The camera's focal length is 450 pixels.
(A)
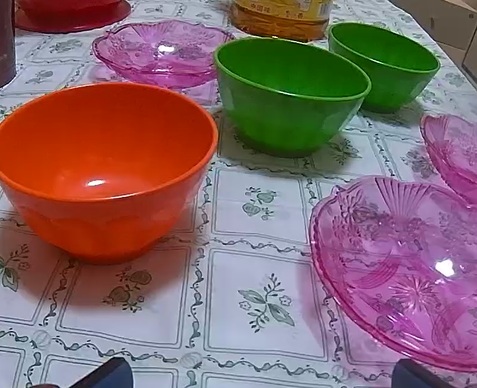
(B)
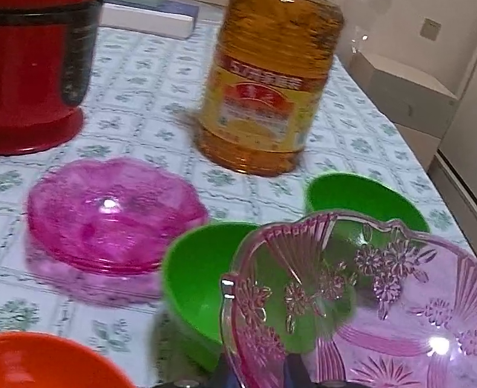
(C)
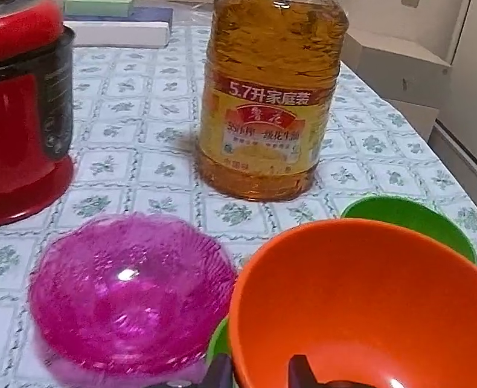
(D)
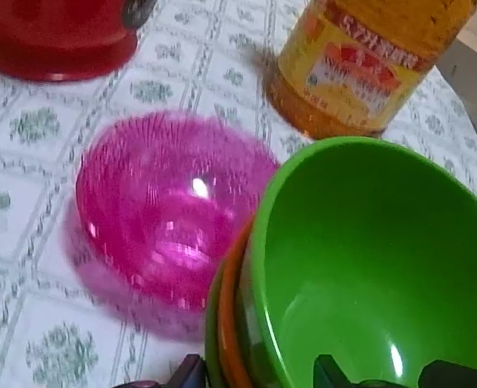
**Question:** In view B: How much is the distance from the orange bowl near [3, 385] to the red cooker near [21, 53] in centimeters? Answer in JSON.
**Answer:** {"value_cm": 39.8}

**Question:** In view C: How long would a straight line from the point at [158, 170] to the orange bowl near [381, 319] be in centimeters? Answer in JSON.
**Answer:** {"value_cm": 44.5}

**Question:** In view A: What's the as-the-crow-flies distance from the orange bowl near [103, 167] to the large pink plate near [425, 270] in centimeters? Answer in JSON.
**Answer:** {"value_cm": 26.6}

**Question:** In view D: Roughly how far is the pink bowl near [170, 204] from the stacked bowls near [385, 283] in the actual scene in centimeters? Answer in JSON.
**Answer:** {"value_cm": 20.5}

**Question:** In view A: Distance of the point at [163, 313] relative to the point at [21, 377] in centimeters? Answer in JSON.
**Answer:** {"value_cm": 9.4}

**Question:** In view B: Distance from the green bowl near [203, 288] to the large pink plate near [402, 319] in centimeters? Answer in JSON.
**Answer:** {"value_cm": 19.5}

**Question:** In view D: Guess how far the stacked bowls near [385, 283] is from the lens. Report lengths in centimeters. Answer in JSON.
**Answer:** {"value_cm": 21.1}

